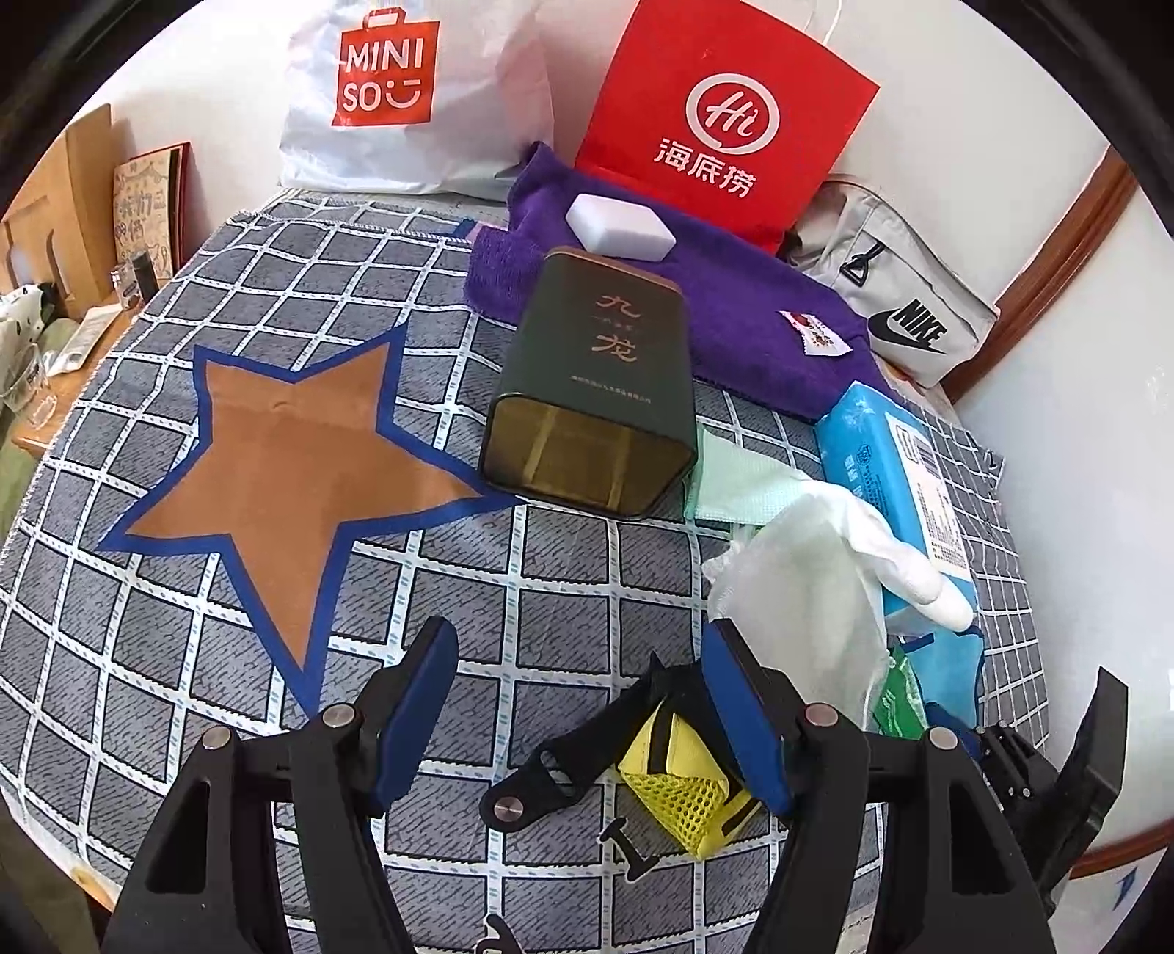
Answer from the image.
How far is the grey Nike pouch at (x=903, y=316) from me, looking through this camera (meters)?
0.391 m.

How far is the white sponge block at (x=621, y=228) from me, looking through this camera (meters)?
0.298 m.

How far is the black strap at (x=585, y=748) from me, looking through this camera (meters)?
0.152 m.

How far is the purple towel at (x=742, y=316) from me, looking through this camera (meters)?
0.345 m.

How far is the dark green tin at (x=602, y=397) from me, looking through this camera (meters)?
0.159 m.

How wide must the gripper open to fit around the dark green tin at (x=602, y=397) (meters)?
0.077 m.

